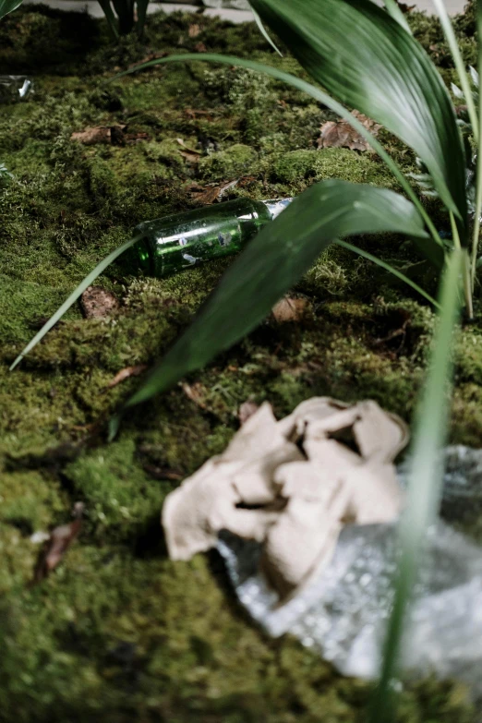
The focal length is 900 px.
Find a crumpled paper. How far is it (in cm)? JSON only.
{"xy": [293, 488], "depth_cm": 75.5}
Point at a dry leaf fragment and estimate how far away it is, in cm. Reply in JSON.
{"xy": [57, 545], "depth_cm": 78.3}
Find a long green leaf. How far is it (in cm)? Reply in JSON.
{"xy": [422, 479], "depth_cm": 59.8}
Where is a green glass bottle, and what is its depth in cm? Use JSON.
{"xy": [202, 234], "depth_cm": 110.2}
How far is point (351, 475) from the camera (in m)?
0.762
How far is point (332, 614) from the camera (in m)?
0.729
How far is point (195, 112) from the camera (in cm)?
146.9
